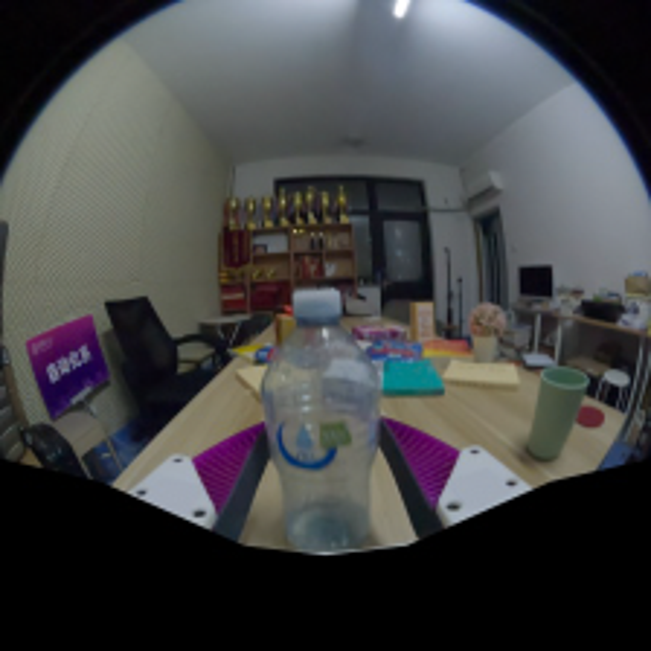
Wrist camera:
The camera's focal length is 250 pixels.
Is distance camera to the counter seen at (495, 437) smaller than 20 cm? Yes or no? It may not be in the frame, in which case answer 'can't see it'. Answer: No.
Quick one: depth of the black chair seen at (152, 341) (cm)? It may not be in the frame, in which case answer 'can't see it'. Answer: 126.3 cm.
